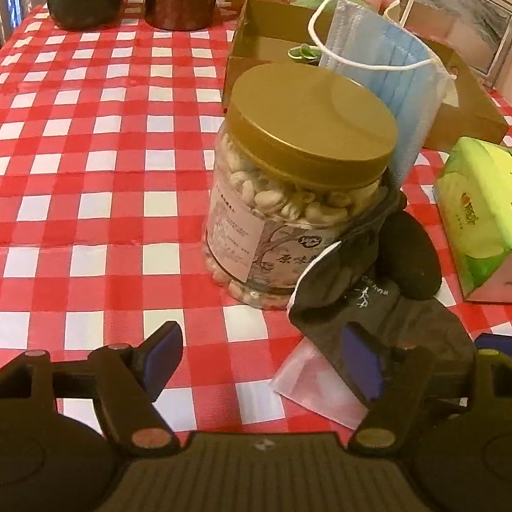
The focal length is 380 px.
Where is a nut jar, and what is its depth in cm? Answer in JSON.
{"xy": [306, 142], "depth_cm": 17.1}
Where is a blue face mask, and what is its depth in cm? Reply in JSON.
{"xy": [369, 49], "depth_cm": 20.3}
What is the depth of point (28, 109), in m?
0.347
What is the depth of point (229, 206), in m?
0.213
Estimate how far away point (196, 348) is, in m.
0.237
